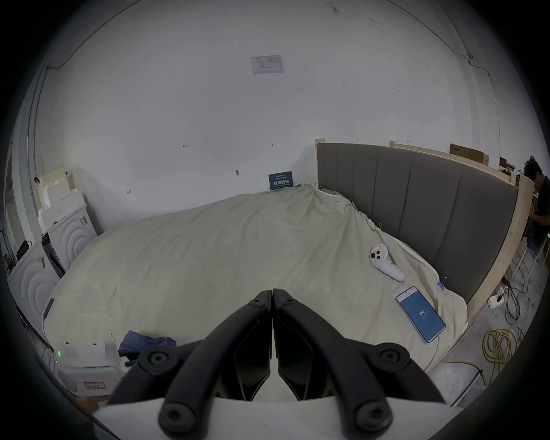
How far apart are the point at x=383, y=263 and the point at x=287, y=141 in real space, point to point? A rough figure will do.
40 inches

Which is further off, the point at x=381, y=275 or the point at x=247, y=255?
the point at x=247, y=255

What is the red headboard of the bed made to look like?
The headboard is grey, not red.

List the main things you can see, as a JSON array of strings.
["bed with a beige sheet", "grey headboard", "phone-like object with a blue screen", "white handheld device", "dark blue cloth", "small dark box or sign by the wall", "paper on the wall", "yellow cable", "person", "black gripper fingers"]

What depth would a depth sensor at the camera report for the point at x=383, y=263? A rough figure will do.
15 inches

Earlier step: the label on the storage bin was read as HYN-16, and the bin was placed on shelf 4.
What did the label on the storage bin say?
The label on the storage bin said HYN-16.

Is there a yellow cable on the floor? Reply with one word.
Yes

